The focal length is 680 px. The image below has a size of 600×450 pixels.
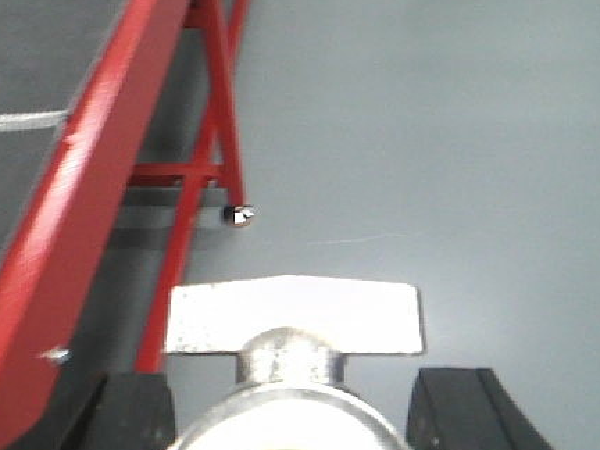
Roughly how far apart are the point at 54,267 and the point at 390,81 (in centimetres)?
155.3

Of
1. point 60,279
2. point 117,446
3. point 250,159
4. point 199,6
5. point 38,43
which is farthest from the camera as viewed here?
point 250,159

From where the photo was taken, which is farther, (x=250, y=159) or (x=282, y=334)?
(x=250, y=159)

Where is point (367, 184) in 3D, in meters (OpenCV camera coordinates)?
(0.167, -0.102, 1.706)

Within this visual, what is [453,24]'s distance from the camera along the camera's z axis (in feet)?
7.132

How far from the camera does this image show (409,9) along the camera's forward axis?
2.237 metres

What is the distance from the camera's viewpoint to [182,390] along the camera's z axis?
1.320 meters

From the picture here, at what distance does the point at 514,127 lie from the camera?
6.039ft

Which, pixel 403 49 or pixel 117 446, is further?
pixel 403 49

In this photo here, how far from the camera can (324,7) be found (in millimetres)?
2259

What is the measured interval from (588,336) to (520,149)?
0.568 meters

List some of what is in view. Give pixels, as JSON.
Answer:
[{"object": "flat lever", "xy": [293, 315]}]

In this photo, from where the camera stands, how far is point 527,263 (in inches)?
60.38

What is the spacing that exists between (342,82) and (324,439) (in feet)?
6.361

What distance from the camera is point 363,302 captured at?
0.746ft

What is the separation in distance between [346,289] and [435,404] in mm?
126

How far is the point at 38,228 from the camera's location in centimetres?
57.2

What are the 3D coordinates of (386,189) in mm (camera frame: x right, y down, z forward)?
(213, -87, 1693)
